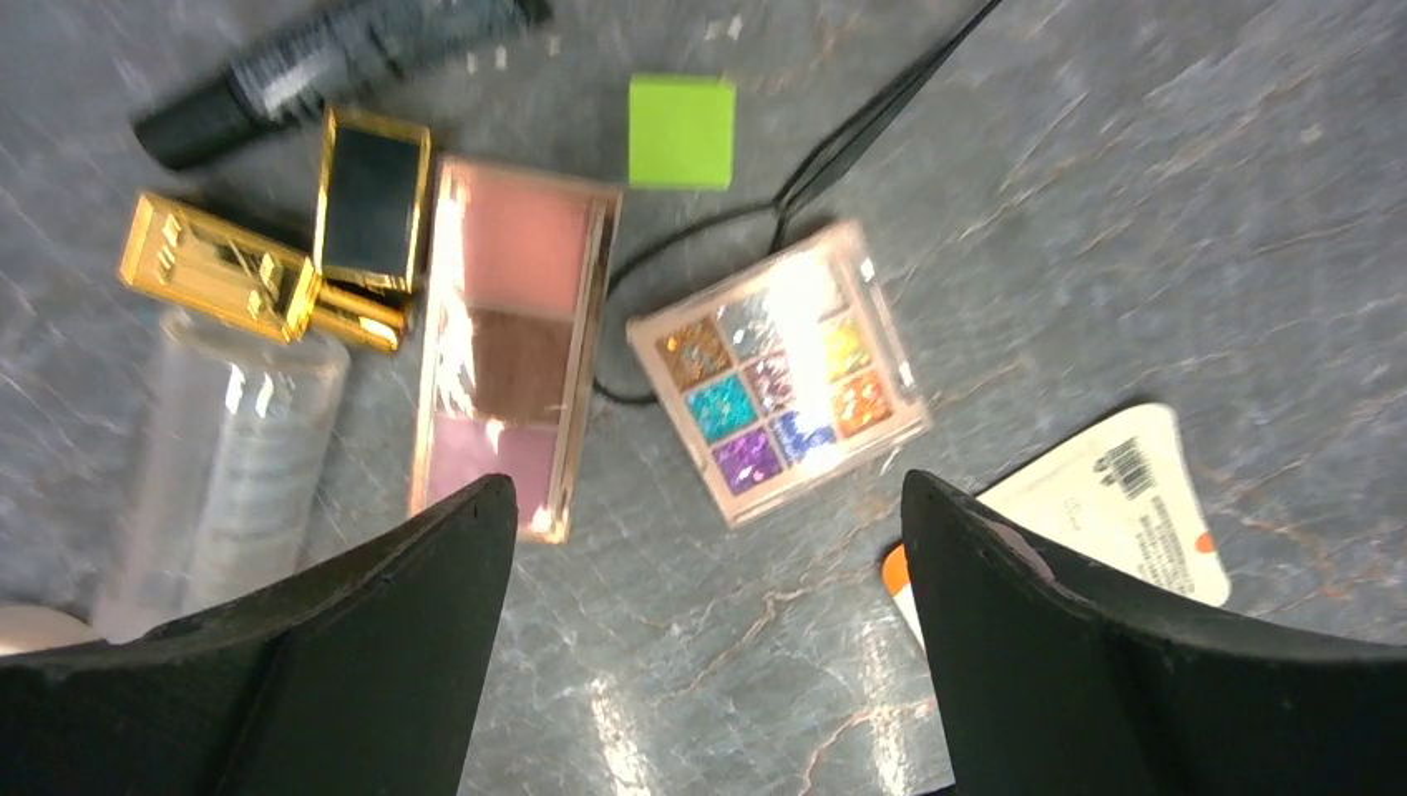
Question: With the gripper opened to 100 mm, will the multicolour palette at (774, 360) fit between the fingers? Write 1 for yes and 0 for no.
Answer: 1

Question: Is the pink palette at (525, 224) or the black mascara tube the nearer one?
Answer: the black mascara tube

